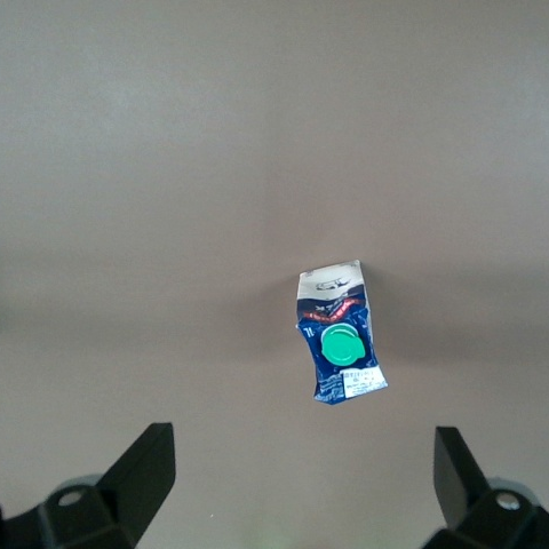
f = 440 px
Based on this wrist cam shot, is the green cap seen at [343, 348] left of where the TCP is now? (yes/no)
No
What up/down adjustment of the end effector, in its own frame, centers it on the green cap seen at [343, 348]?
Down: 20 mm
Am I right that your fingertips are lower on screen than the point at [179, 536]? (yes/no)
No
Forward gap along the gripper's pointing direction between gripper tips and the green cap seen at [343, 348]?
192 mm
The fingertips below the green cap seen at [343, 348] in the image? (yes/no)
Yes
